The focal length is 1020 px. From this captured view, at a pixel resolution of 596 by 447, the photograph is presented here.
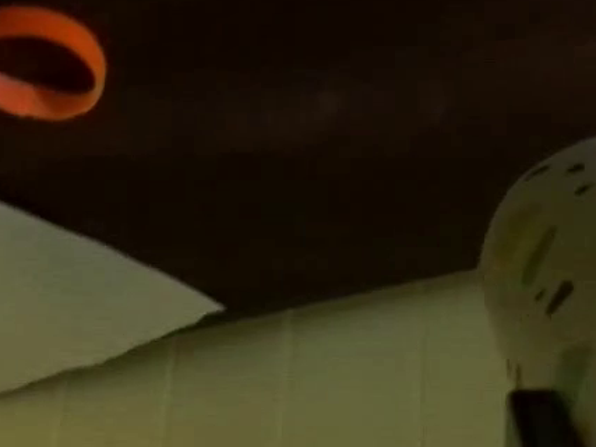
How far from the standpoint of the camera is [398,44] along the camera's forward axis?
40.8 centimetres

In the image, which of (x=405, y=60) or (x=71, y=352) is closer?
(x=405, y=60)

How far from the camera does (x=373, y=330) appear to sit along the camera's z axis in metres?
0.554

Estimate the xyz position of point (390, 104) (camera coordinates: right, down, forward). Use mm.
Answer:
(39, -50, 437)

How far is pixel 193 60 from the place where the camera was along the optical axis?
42.1 cm

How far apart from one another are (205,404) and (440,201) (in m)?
0.192

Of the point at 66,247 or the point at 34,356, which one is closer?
the point at 66,247

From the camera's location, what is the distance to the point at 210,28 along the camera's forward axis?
406 mm

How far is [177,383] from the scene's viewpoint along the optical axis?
606 millimetres

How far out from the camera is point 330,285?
1.823ft

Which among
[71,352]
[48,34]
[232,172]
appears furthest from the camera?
[71,352]

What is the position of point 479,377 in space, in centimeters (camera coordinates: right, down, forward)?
(9.2, 7.8, 51.0)

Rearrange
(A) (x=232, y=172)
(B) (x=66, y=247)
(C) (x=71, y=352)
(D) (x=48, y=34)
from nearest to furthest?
1. (D) (x=48, y=34)
2. (A) (x=232, y=172)
3. (B) (x=66, y=247)
4. (C) (x=71, y=352)

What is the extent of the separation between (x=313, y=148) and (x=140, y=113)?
7.6cm

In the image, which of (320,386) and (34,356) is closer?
(320,386)

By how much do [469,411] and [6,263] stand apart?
253mm

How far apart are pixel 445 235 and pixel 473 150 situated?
67 millimetres

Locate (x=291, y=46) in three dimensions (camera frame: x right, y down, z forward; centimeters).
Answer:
(-0.2, -6.8, 41.2)

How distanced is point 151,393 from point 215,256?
120 millimetres

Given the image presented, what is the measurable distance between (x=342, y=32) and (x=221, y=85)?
5.8cm

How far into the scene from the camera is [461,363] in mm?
519

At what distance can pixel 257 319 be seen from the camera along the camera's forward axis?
0.596 meters

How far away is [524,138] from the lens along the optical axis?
17.82 inches
